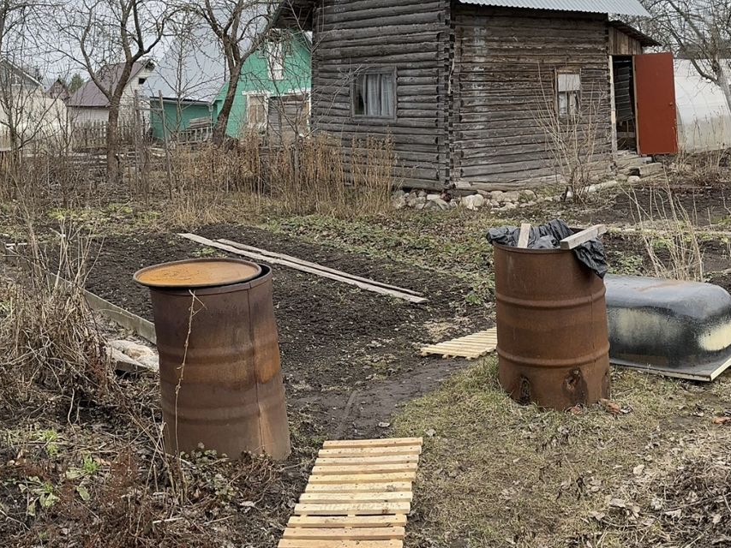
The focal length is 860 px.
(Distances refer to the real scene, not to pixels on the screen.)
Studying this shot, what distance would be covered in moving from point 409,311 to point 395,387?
6.70ft

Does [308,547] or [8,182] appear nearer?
[308,547]

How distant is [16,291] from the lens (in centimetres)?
549

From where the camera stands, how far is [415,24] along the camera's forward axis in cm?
1544

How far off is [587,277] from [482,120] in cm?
1082

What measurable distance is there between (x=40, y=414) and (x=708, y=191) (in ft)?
44.8

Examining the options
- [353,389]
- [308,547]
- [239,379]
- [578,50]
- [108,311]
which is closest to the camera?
[308,547]

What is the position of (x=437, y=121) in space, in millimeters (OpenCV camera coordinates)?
(1294, -2748, 15353)

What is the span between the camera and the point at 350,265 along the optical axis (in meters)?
10.1

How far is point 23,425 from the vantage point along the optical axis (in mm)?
4725

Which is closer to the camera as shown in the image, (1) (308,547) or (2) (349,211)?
(1) (308,547)

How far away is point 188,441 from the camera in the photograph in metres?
4.53

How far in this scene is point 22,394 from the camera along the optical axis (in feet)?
16.5

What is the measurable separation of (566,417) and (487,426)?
486 millimetres

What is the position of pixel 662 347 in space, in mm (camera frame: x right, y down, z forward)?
(2041, 503, 5836)

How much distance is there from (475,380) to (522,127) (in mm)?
11333

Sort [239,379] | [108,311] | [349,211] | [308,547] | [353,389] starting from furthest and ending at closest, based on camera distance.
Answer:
[349,211] → [108,311] → [353,389] → [239,379] → [308,547]

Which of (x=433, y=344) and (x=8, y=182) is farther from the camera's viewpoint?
(x=8, y=182)

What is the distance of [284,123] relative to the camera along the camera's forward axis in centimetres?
2258

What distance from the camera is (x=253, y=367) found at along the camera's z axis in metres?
4.47

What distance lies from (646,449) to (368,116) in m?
12.8

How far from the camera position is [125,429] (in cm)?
495

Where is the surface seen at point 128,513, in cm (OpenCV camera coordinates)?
(-99, 100, 360)
